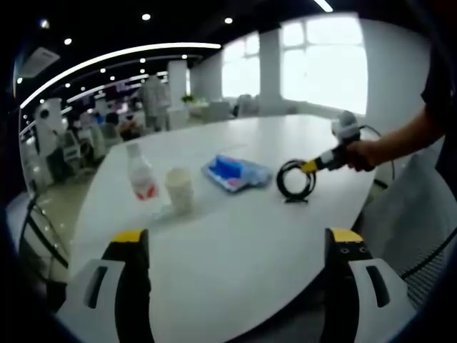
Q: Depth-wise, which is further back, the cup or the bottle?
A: The cup
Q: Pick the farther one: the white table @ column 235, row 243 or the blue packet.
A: The blue packet
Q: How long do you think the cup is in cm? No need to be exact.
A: 10cm
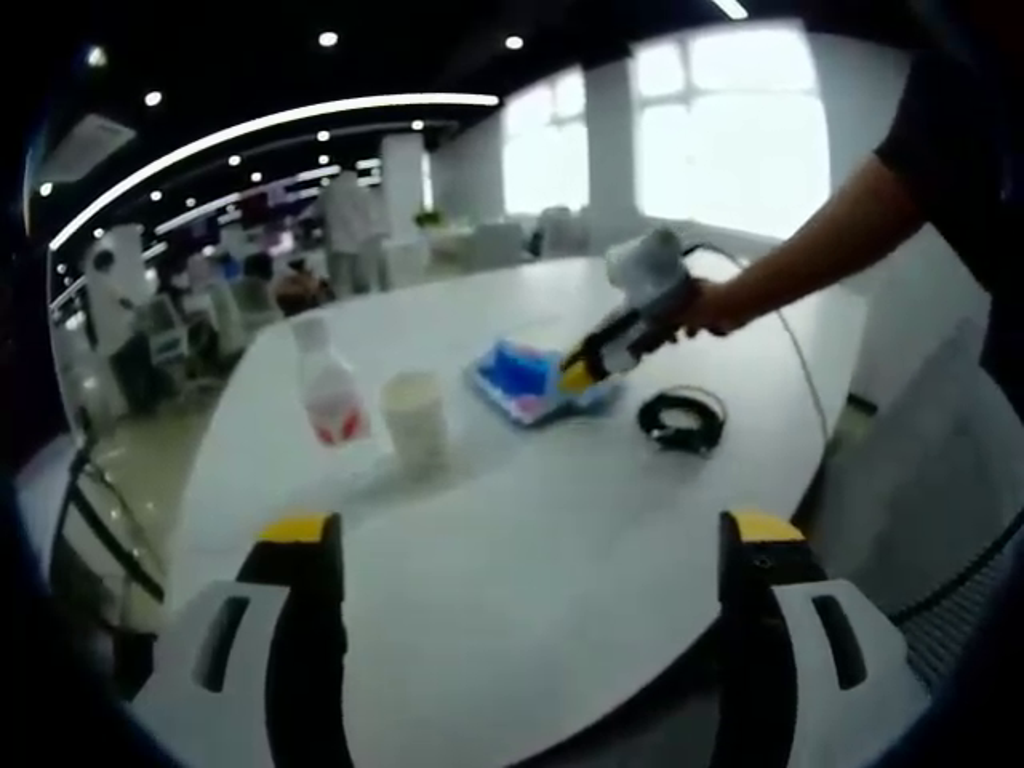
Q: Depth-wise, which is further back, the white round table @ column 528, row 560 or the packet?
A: The packet
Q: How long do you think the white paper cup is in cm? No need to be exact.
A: 10cm
